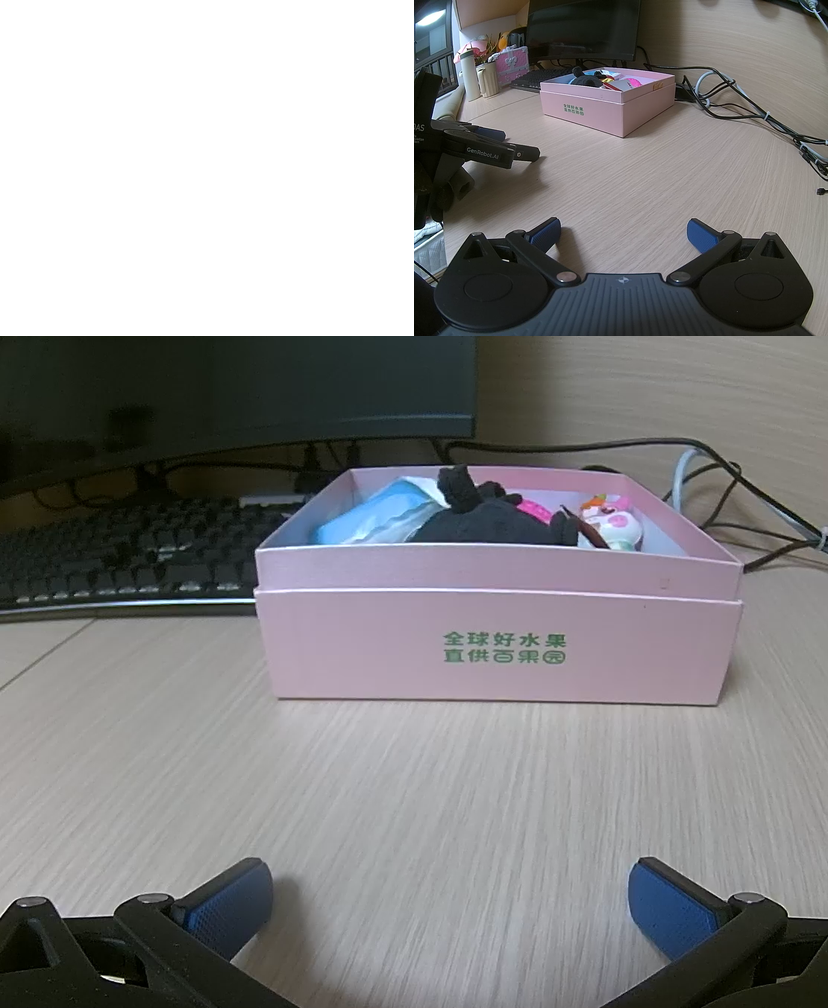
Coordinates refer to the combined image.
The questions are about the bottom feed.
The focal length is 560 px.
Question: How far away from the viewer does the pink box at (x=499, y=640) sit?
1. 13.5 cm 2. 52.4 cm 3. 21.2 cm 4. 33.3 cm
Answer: 3

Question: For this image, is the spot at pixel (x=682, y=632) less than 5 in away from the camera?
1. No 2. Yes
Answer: 1

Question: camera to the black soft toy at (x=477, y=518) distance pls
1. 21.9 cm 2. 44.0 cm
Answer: 1

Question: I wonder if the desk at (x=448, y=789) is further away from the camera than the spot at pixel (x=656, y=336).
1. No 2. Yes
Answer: 1

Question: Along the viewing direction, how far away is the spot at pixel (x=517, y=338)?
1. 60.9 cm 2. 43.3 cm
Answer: 2

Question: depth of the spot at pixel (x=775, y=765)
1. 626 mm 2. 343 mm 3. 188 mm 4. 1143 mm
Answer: 3

